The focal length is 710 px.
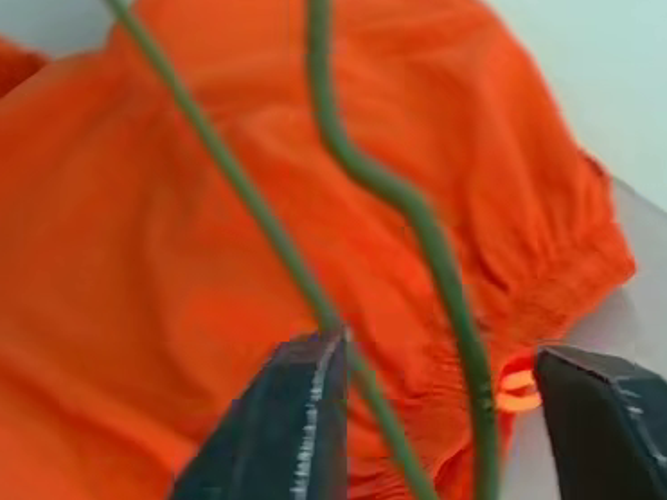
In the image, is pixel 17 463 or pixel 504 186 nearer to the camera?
pixel 17 463

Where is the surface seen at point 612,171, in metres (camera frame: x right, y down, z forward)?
(0.152, -0.043, 0.380)

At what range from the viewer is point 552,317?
0.896 ft

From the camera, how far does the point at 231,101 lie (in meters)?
0.333

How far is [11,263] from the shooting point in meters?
0.277

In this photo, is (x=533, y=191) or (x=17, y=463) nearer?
(x=17, y=463)

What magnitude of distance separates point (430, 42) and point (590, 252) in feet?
0.492

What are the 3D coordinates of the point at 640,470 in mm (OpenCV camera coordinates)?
(30, 21, 65)

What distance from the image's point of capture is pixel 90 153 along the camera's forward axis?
12.15 inches

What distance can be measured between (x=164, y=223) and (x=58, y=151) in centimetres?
6.2

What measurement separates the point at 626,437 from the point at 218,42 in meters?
0.329

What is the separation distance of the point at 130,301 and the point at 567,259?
175 mm

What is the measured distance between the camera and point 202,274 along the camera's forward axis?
270mm

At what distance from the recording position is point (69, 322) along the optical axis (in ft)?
0.864

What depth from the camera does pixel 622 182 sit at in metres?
0.377

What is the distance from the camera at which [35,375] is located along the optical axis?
24.7 cm

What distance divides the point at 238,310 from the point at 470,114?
15.8 cm

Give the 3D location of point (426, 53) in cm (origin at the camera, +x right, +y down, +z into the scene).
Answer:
(4.9, -10.2, 37.6)

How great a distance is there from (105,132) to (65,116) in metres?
0.018

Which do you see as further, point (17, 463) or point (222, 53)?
point (222, 53)

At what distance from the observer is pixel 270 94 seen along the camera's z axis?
0.340m
